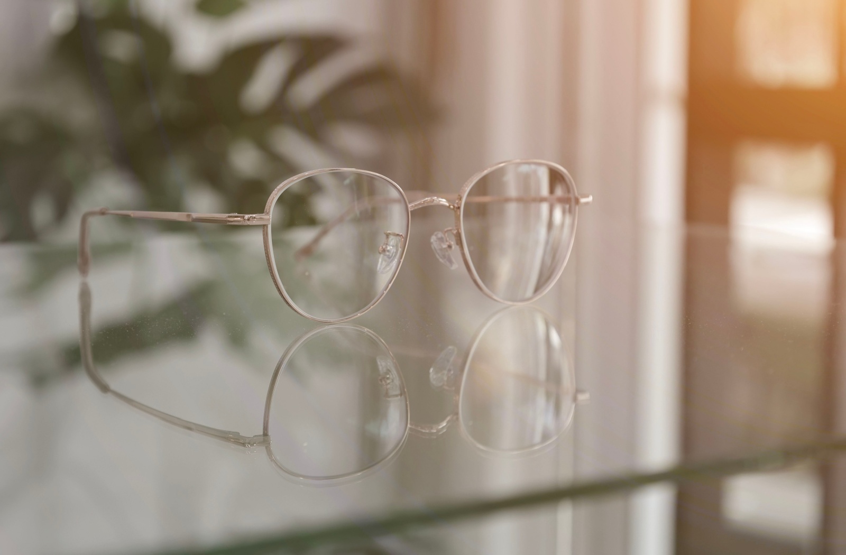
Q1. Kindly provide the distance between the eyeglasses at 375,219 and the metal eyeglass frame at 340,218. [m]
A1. approx. 0.028m

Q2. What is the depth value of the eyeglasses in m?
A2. approx. 0.372m

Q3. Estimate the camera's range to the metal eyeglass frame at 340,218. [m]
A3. approx. 0.396m

